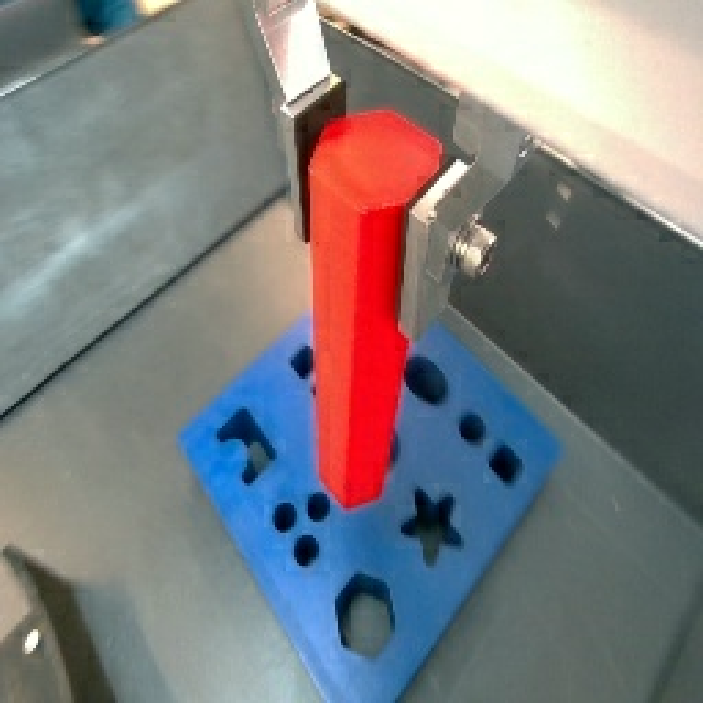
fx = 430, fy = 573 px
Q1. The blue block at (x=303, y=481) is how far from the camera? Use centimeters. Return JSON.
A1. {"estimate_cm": 34.4}

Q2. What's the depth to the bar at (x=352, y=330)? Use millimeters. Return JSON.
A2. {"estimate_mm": 145}

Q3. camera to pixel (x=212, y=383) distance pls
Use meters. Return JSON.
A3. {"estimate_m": 0.451}

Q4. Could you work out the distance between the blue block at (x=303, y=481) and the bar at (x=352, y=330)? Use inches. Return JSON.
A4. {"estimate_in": 8.6}

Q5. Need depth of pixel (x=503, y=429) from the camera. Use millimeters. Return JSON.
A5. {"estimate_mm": 354}

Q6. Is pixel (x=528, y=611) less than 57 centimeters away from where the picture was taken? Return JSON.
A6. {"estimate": true}

